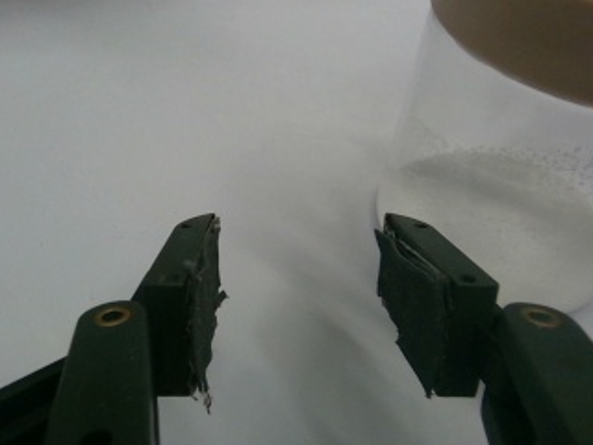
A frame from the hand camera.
- the surface at (293,386) depth (from camera): 12 cm
- farther from camera (the surface at (2,25) vs the surface at (249,327)): the surface at (2,25)
- estimated depth of the surface at (223,117): 19 cm
- measured depth of the surface at (349,32): 25 cm
- est. distance the surface at (249,327) to the surface at (293,386): 2 cm
- the surface at (206,138)–the surface at (2,25) distance: 18 cm
